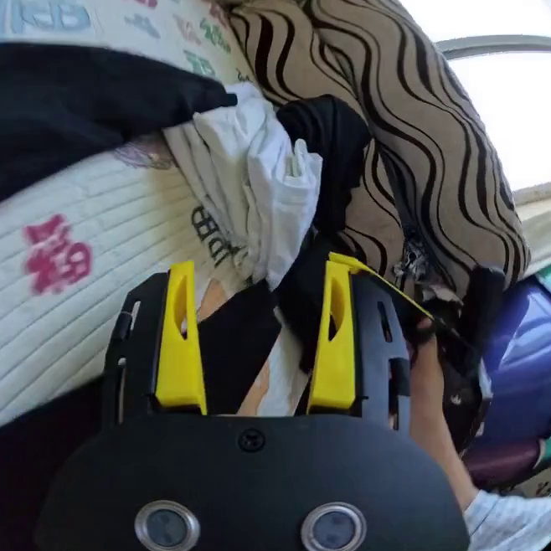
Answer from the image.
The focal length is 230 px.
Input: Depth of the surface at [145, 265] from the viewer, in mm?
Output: about 140 mm
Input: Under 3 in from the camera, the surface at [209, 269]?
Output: nope
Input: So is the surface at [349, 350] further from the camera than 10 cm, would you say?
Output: nope
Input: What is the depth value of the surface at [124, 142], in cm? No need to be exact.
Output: about 13 cm
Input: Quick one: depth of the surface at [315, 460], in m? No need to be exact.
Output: about 0.05 m
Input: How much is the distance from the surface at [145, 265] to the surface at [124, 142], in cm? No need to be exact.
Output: about 10 cm
